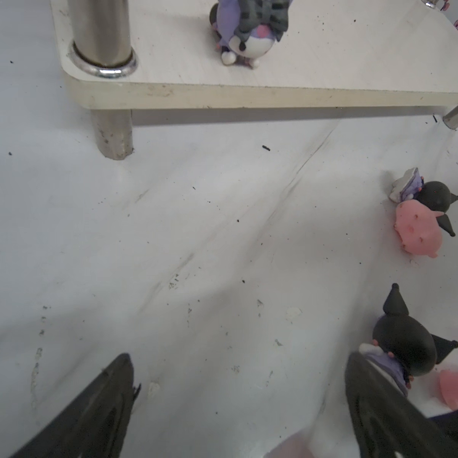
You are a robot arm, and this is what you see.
- With 3in more along my pointing direction, would I still be short of the black-eared figurine at pixel column 401, row 344? True or false?
- false
- how far left or right do the fingers have to go to be in line with the black-eared figurine at pixel column 401, row 344
(Unit: inches)
- right by 4.0in
